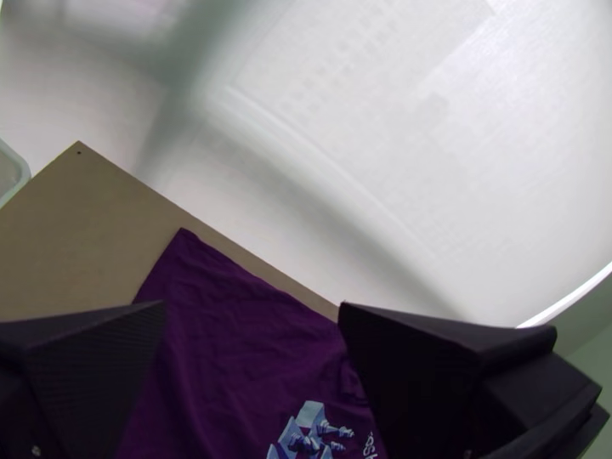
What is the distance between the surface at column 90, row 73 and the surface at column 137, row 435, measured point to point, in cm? 57.3 centimeters
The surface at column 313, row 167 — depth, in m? 0.512 meters
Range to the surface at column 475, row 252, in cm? 63.4 centimeters
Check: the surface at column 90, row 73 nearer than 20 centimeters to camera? no
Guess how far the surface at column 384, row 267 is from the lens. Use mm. 675 millimeters
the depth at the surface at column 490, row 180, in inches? 19.6 inches
